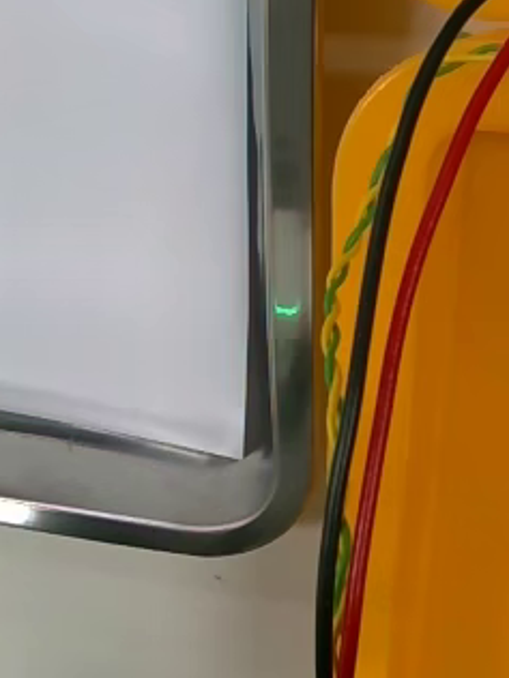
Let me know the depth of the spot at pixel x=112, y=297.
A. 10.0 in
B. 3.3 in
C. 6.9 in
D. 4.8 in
A
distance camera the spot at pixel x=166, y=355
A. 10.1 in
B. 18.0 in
A
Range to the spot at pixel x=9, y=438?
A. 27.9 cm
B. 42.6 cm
A
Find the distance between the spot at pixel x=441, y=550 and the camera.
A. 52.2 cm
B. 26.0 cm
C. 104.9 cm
B
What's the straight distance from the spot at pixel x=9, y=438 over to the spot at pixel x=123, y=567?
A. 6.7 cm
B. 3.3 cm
A
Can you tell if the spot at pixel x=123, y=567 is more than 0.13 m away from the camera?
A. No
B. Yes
B
